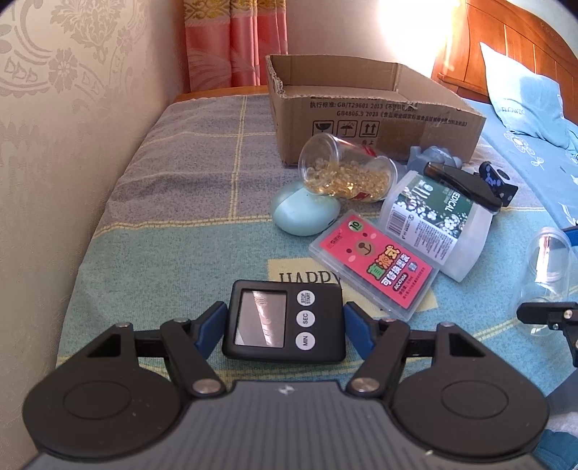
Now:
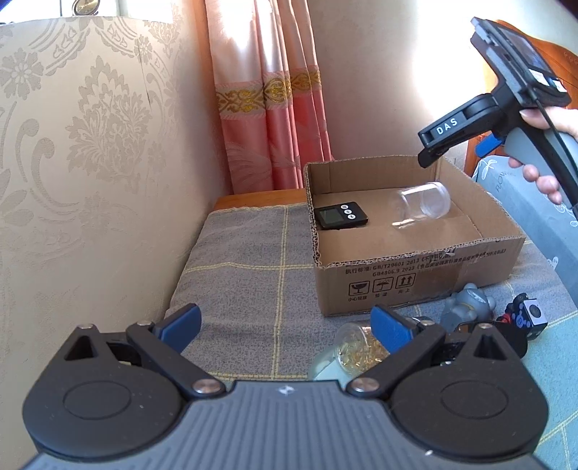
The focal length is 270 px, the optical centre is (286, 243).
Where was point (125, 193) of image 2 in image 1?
[92, 59]
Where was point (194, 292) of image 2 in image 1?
[149, 157]
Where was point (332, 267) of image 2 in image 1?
[297, 97]
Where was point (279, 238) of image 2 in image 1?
[238, 115]
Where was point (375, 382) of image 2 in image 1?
on the gripper
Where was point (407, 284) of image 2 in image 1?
[371, 134]
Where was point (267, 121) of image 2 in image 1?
[231, 28]
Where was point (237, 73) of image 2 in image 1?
out of view
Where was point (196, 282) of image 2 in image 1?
[151, 150]
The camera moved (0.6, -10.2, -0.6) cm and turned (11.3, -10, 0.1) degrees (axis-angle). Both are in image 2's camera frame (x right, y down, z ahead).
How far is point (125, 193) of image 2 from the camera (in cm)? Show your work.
Match in image 1: (92, 59)
Lens distortion: too large to triangulate
Estimated depth ≈ 25.7 cm
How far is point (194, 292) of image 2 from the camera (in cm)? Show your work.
Match in image 1: (149, 157)
Lens distortion: too large to triangulate
Estimated depth ≈ 31.4 cm
